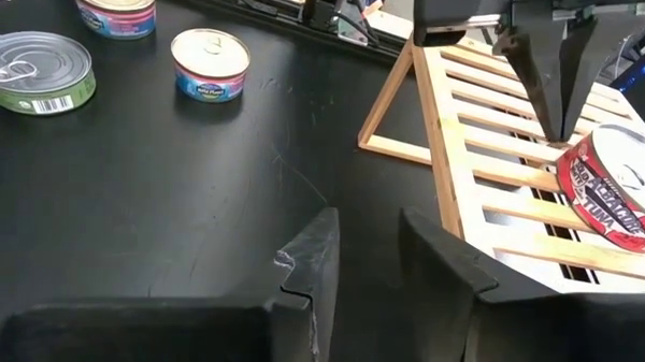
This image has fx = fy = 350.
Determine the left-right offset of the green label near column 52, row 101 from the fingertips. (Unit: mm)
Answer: left 279 millimetres
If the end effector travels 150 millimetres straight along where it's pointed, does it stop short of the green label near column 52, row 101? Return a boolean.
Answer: true
